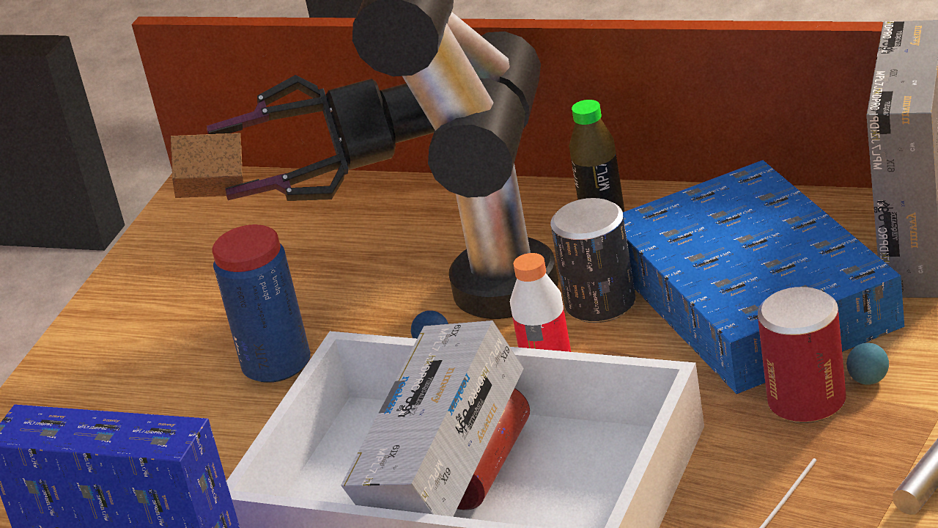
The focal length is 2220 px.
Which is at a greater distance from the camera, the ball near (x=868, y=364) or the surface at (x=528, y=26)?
The surface at (x=528, y=26).

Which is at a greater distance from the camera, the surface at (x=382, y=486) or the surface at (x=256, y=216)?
The surface at (x=256, y=216).

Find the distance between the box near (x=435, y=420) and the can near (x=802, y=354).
1.1 ft.

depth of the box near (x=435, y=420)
6.5 ft.

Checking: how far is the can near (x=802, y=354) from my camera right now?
6.7 ft.

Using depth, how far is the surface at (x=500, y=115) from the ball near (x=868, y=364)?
1.5 ft.

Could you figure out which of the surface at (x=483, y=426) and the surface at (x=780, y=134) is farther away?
The surface at (x=780, y=134).

